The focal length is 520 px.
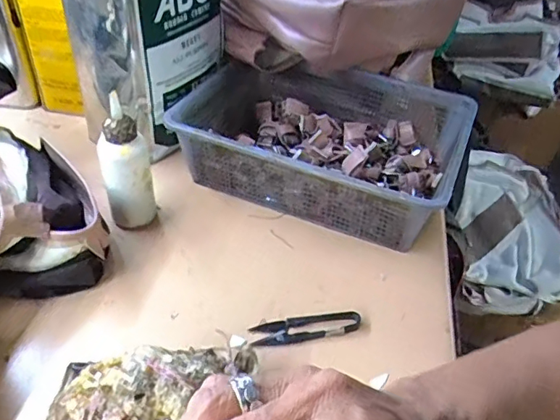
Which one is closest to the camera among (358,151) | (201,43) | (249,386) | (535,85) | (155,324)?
(249,386)

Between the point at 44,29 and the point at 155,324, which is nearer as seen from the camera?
the point at 155,324

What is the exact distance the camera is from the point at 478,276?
1.03 meters

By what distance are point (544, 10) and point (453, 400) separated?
6.681 feet

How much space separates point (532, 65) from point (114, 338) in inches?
63.95

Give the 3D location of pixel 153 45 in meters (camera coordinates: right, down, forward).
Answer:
(-0.132, -0.173, 0.551)

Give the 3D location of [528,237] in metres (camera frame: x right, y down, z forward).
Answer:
(0.548, 0.062, 1.116)

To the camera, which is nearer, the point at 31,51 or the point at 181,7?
the point at 181,7

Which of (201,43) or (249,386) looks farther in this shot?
(201,43)

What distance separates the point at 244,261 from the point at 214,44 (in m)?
0.29

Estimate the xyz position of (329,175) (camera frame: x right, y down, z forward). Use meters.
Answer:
(0.047, -0.033, 0.488)

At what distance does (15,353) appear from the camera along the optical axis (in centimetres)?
44.0

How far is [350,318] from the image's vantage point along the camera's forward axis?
1.520 ft

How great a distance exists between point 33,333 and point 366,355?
287 millimetres

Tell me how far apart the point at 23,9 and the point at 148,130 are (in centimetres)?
20.9

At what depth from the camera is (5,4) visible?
0.63m

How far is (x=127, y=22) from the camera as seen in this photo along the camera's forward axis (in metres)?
0.52

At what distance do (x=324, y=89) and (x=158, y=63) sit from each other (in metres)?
0.22

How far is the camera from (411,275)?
0.51m

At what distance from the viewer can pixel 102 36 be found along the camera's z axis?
0.54 m

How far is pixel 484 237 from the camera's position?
1.13 m

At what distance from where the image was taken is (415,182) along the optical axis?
1.851 ft

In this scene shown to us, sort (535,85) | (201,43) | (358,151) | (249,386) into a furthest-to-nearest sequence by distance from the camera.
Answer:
(535,85) > (201,43) > (358,151) > (249,386)
